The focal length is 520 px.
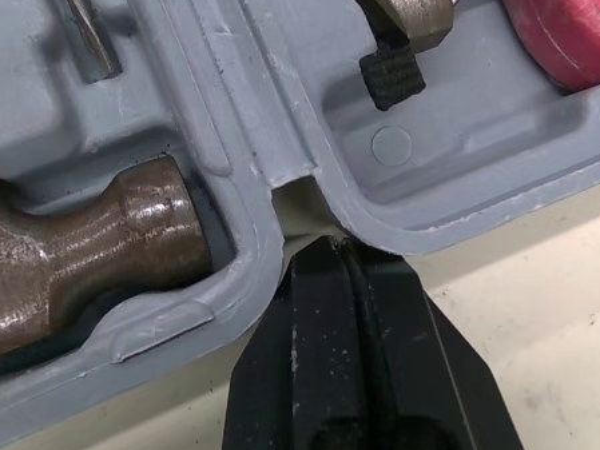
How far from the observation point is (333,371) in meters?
0.061

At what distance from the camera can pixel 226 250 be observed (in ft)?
0.286

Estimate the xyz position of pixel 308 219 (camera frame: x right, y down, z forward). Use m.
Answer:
(0.001, -0.001, 0.098)

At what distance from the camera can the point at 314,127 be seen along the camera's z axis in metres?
0.088

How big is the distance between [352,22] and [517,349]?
0.073 metres

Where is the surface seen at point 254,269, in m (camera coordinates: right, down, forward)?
(-0.007, 0.007, 0.082)

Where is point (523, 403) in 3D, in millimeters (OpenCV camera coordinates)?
(45, 36, 106)

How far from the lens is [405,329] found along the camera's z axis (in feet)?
0.220

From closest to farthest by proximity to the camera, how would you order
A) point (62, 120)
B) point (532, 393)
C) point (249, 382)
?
1. point (249, 382)
2. point (62, 120)
3. point (532, 393)

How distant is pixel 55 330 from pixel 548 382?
0.309 ft

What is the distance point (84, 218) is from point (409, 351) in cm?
5.5

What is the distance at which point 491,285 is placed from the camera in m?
0.109

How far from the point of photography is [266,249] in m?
0.083

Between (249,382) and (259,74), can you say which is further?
(259,74)

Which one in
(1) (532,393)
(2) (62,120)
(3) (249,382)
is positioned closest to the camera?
(3) (249,382)

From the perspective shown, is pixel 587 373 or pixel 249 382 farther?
pixel 587 373

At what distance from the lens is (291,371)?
0.205 feet

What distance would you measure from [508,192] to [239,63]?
0.164ft

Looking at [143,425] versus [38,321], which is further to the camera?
[143,425]

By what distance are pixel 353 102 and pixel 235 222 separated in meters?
0.033

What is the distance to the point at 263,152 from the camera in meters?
0.085

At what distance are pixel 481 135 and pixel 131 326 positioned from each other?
0.242ft

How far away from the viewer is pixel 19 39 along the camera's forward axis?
8.5cm
